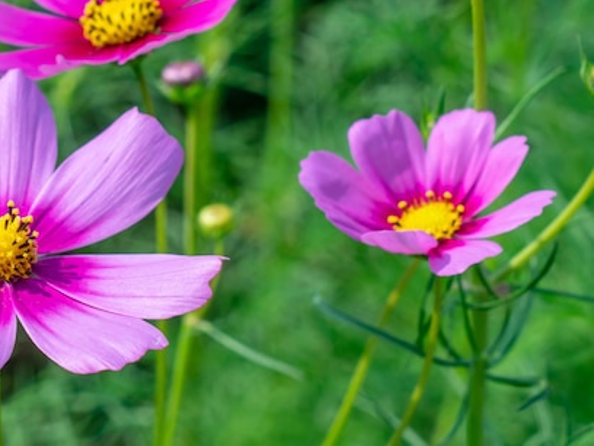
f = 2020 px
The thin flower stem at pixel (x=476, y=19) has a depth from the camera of 32.1 centimetres.
